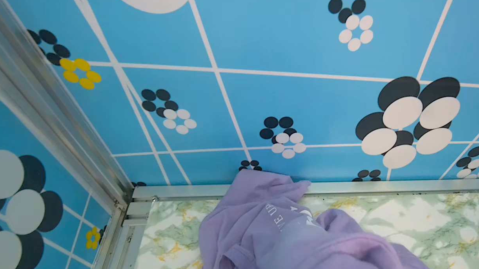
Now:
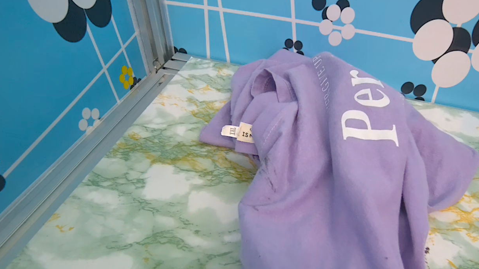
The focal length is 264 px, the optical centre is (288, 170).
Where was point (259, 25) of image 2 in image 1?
[212, 156]
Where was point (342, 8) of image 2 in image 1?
[290, 134]
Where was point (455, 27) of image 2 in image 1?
[397, 131]
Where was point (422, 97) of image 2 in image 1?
[378, 177]
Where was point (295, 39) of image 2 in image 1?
[250, 160]
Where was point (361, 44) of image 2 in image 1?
[314, 153]
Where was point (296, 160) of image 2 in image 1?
out of view
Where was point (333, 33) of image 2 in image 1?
[285, 151]
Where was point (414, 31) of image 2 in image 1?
[360, 138]
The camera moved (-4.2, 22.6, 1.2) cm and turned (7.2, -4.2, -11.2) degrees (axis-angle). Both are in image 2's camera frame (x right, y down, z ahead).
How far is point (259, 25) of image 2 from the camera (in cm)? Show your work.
In image 1: (212, 156)
Lens distortion: small, but non-square pixels can throw off triangulation
Depth ≈ 41.4 cm
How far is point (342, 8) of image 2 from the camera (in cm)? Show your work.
In image 1: (290, 134)
Lens distortion: small, but non-square pixels can throw off triangulation
Depth ≈ 38.6 cm
